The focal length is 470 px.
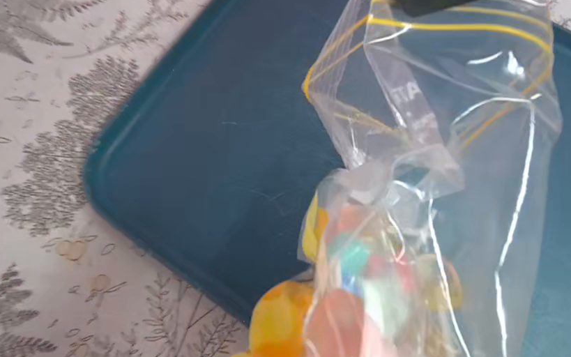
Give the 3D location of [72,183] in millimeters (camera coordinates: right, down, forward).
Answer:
(-129, 0, 302)

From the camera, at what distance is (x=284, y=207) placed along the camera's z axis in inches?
11.04

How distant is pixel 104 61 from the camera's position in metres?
0.328

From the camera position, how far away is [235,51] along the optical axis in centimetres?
32.0

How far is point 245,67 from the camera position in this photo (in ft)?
1.033

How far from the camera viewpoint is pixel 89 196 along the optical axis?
0.292 meters

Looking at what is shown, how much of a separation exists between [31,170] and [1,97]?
0.188 ft

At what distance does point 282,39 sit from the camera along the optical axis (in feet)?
1.050

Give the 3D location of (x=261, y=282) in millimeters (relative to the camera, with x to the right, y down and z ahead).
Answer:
(-12, 52, 269)

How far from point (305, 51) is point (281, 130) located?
2.27 inches

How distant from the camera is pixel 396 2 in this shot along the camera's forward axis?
0.117 meters

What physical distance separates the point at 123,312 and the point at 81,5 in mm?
207

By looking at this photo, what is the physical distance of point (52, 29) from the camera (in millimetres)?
338

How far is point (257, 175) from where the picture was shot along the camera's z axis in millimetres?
288

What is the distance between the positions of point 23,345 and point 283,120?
18.2cm

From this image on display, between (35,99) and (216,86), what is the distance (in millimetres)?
120

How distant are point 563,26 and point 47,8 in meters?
0.377

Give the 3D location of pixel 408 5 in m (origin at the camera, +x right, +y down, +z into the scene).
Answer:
(0.032, -0.042, 0.116)
